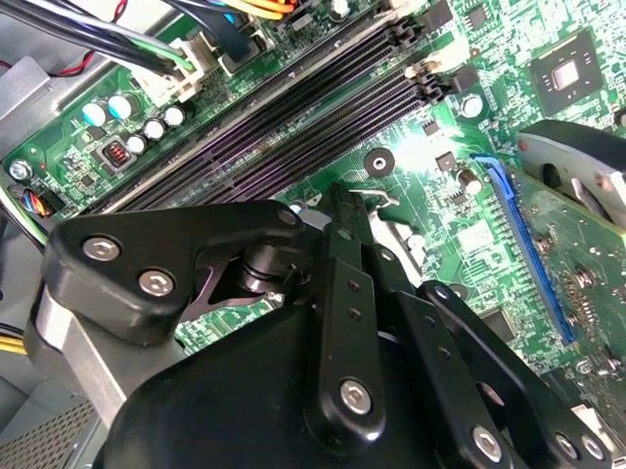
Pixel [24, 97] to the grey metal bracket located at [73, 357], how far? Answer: about 12.0 centimetres
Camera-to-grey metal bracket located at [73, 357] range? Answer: about 7.2 centimetres
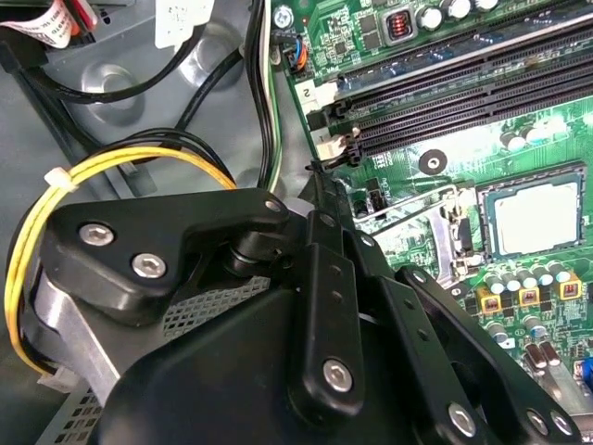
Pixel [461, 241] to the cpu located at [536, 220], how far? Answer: about 3.2 centimetres
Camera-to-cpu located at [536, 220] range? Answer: about 16.0 centimetres
